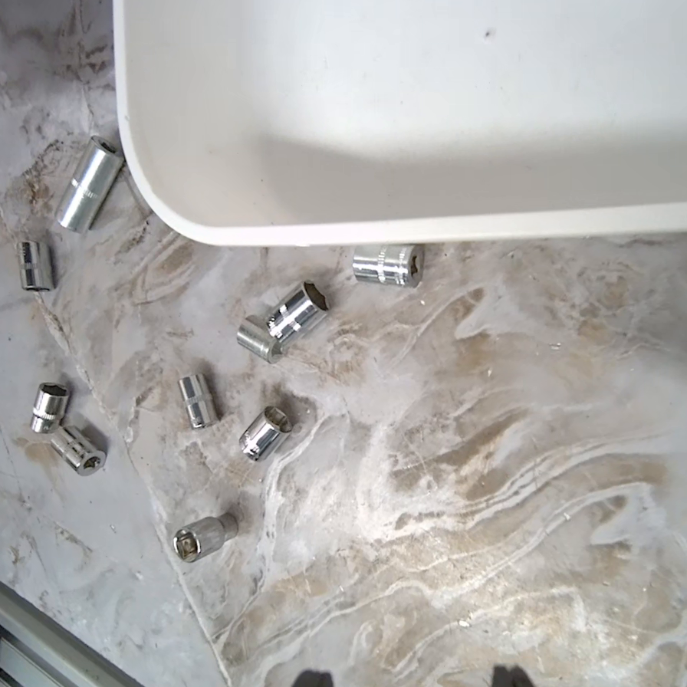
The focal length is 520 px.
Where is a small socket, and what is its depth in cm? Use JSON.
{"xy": [84, 457], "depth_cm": 29.1}
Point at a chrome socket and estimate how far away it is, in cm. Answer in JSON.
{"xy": [100, 166], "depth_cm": 26.9}
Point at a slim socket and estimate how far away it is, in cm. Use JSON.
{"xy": [268, 428], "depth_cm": 23.8}
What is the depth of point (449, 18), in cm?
20.2
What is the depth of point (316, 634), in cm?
25.6
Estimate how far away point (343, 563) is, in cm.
24.7
